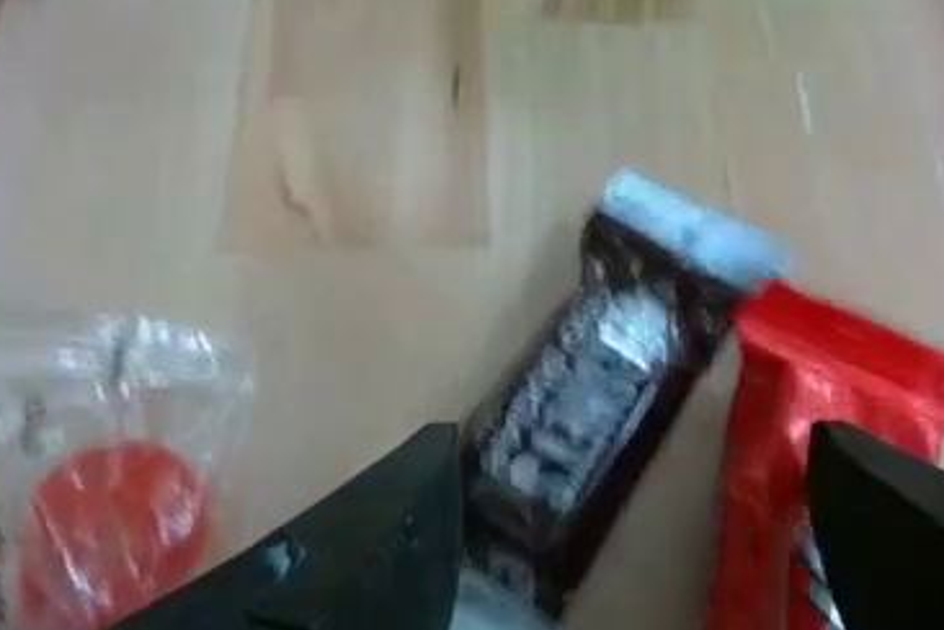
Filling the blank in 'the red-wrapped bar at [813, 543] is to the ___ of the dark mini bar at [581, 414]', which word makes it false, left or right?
left
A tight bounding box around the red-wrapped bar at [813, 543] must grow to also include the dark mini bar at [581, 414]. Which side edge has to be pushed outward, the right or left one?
left
